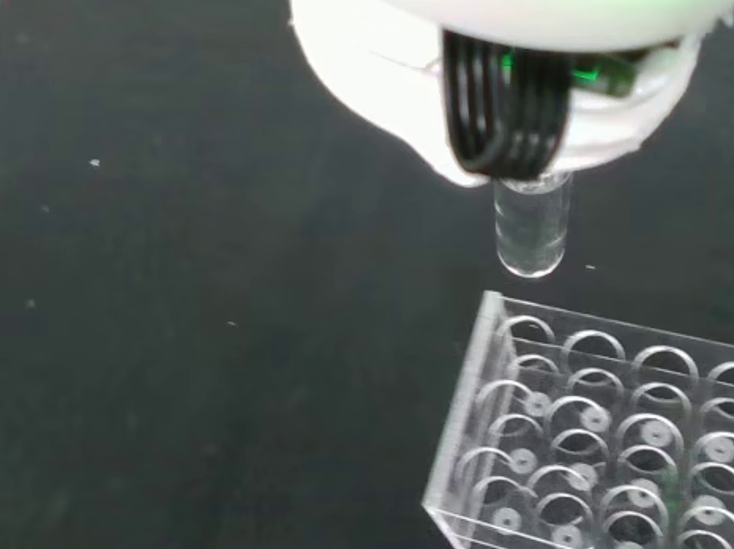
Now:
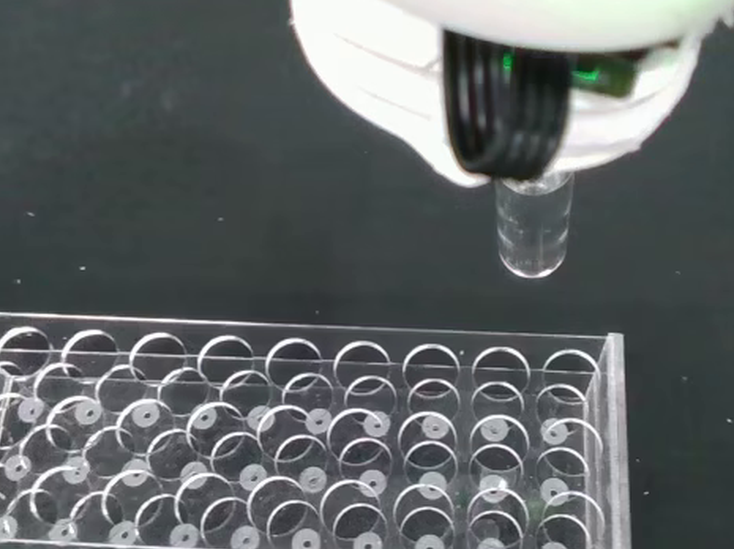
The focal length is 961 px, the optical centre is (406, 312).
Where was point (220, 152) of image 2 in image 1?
out of view
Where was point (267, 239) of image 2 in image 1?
out of view
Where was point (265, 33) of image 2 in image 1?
out of view
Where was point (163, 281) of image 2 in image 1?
[671, 295]
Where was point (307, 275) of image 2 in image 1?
out of view
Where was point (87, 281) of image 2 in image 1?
[591, 283]
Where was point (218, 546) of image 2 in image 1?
out of view
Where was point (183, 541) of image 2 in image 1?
out of view
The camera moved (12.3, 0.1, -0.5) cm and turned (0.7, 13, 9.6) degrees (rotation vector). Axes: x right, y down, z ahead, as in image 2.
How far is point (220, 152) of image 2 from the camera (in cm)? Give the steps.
Match in image 1: out of view, so can't triangulate
Depth: about 45.3 cm
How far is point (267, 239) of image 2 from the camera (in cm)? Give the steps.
Match in image 1: out of view, so can't triangulate
Depth: about 43.3 cm
